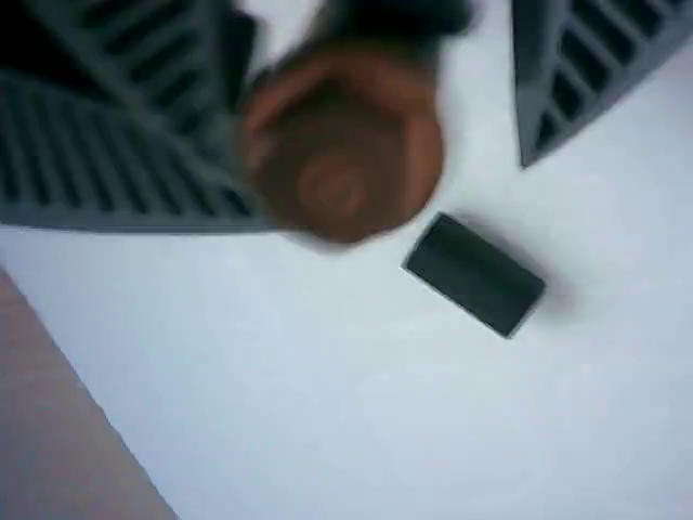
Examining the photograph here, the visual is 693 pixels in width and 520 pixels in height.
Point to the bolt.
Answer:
(348, 164)

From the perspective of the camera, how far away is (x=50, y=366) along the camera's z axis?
189 mm

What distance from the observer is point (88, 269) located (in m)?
0.211

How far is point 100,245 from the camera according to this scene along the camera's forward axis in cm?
21.7

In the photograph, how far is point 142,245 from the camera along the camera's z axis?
0.742 feet
